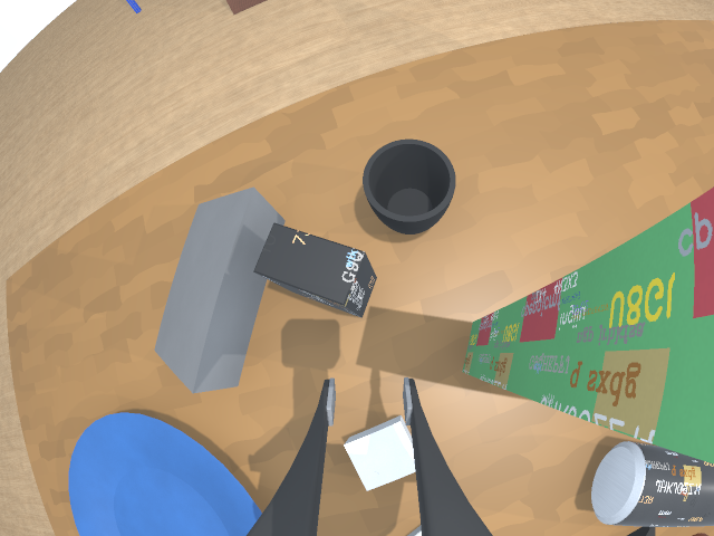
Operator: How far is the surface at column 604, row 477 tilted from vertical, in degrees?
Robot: 0
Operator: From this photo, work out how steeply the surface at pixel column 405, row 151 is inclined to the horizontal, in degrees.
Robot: 87
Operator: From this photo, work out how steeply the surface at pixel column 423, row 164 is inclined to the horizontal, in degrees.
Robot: 82
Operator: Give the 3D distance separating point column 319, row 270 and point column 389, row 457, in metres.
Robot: 0.111
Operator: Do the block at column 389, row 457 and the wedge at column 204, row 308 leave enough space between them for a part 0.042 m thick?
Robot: yes
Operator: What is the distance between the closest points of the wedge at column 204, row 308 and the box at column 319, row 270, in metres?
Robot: 0.020
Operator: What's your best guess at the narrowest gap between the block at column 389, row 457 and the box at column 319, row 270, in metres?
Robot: 0.065
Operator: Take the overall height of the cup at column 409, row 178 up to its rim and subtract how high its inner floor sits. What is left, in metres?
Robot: 0.044
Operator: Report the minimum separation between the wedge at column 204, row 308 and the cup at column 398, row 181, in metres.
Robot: 0.060
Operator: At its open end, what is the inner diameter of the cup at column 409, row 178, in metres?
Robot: 0.044
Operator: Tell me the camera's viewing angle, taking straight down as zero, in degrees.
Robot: 16
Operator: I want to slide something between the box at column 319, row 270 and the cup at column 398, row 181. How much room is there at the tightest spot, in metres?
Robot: 0.025
